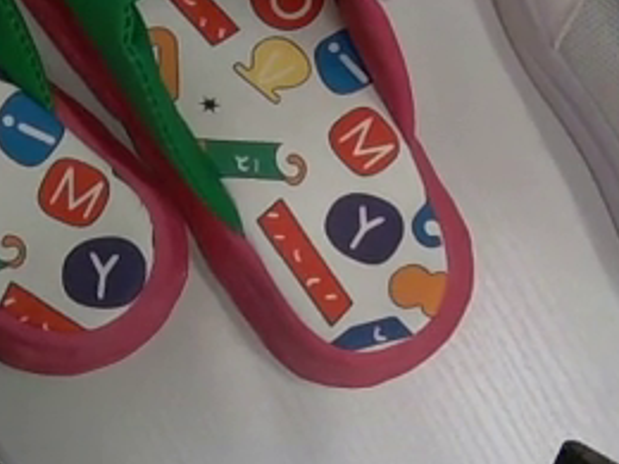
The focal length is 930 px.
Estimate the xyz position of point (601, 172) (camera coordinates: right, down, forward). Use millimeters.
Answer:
(112, -22, 367)

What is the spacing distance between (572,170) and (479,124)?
0.041 meters

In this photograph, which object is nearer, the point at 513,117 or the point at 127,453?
the point at 127,453

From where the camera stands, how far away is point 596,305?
36.8 cm

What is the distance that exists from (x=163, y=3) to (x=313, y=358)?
13.2 cm

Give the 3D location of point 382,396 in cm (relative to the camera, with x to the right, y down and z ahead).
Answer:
(2.7, 6.2, 34.9)

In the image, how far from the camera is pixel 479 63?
37.6cm

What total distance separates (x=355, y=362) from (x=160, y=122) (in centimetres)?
10.4

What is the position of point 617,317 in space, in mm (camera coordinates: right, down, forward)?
(121, 34, 369)

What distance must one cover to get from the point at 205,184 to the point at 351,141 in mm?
55

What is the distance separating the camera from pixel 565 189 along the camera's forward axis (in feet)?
1.226

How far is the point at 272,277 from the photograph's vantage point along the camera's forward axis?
12.32 inches

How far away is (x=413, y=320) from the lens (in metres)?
0.317

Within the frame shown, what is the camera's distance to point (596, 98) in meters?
0.350

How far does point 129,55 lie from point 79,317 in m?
0.087

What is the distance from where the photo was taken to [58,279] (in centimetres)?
30.3

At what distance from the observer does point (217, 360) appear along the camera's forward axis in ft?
1.122

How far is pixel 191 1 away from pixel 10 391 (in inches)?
5.97

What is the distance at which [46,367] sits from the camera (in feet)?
1.026
